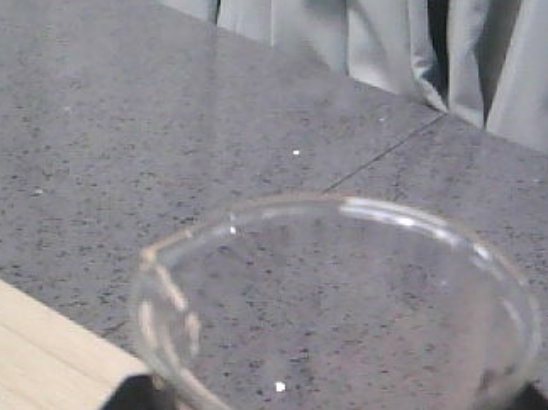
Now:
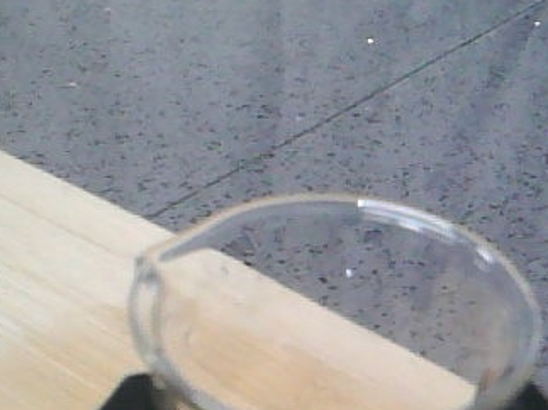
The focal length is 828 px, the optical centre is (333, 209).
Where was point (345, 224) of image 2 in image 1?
moved
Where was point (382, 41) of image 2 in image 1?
[306, 153]
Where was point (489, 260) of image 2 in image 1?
moved
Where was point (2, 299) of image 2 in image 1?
out of view
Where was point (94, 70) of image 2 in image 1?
[57, 176]
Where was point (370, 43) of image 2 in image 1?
[296, 155]
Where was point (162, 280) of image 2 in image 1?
moved
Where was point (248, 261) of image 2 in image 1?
out of view
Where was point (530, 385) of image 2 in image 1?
on the gripper
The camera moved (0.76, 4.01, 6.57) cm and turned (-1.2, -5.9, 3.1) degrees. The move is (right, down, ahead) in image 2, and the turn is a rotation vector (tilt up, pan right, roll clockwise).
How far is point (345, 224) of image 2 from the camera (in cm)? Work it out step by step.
Match in image 1: it moved, so can't triangulate
Depth ≈ 11.6 cm
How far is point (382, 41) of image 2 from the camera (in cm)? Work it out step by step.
Match in image 1: (306, 153)
Lens distortion: small
Corrected for the turn = (306, 153) rotated by (1.2, 5.9, -3.1) degrees = (388, 135)
Disparity in y = 135 - 41 = 94 px
Pixels from centre = 135 - 209 = -74 px
Depth = (focal length · move down - pixels from centre · move ahead) / disparity = (828 · 4.01 - (-74) · 6.57) / 94 = (3320.28 - (-486.18)) / 94 = 3806.46 / 94 = 40.5 cm
